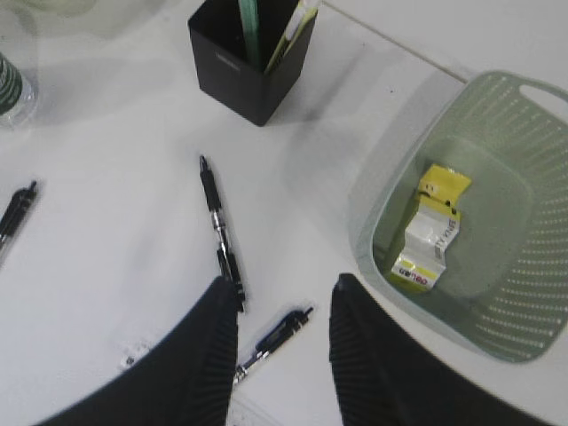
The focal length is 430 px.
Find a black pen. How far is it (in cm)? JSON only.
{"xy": [227, 262], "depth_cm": 37.4}
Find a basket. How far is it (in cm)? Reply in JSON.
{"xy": [498, 301], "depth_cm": 38.0}
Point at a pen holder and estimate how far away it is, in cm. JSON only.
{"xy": [227, 77], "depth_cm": 35.9}
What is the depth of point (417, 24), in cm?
46.3
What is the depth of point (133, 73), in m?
0.420
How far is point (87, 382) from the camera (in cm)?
34.8
